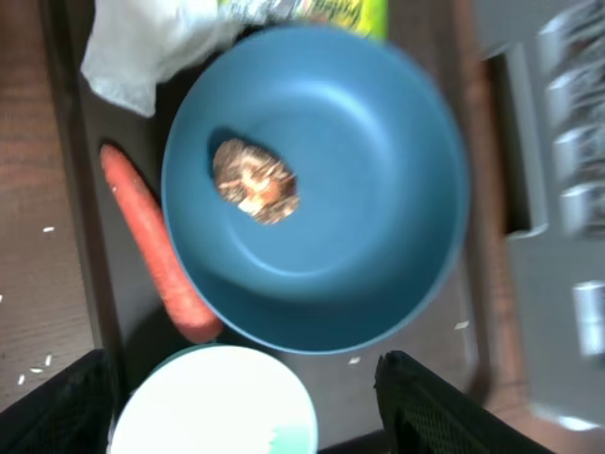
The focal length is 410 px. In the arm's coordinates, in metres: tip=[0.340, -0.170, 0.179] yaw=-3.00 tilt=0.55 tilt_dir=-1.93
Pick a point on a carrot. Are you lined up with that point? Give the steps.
Carrot: at (198, 323)
Going straight down, the gripper lands at: (174, 288)
Error right in the image ≈ 0.015 m
Error up in the image ≈ -0.021 m
Image right, in the arm's axes = (cos(yaw), sin(yaw)) = (cos(-3.00), sin(-3.00)) = (-0.990, -0.141)
Image up, in the arm's axes = (-sin(yaw), cos(yaw)) = (0.141, -0.990)
Move = error right × image right + error up × image up = 0.015 × (-0.990, -0.141) + (-0.021) × (0.141, -0.990) = (-0.018, 0.019) m
Target = tip + move = (0.340, -0.170) + (-0.018, 0.019) = (0.322, -0.151) m
Length of the move = √((-0.018)² + 0.019²) = 0.026 m
Lined up (within 0.02 m)? 0.026 ≥ 0.02, so no
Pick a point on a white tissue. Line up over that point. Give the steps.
White tissue: at (155, 35)
Going straight down, the gripper lands at: (174, 288)
Error right in the image ≈ -0.012 m
Error up in the image ≈ 0.157 m
Image right, in the arm's axes = (cos(yaw), sin(yaw)) = (cos(-3.00), sin(-3.00)) = (-0.990, -0.141)
Image up, in the arm's axes = (-sin(yaw), cos(yaw)) = (0.141, -0.990)
Move = error right × image right + error up × image up = -0.012 × (-0.990, -0.141) + 0.157 × (0.141, -0.990) = (0.034, -0.154) m
Target = tip + move = (0.340, -0.170) + (0.034, -0.154) = (0.374, -0.324) m
Length of the move = √(0.034² + (-0.154)²) = 0.158 m
Already lined up (within 0.02 m)? 0.158 ≥ 0.02, so no
